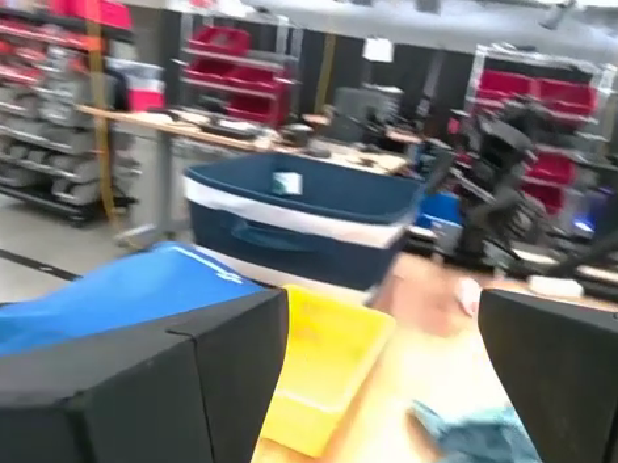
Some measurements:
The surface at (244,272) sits 0.54 m from the camera.
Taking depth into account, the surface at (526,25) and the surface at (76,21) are 3.89 m apart.
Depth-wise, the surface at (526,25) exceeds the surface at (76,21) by 1.58 m.
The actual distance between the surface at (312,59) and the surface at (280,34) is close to 0.42 m.
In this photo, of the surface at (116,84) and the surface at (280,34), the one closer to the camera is the surface at (116,84).
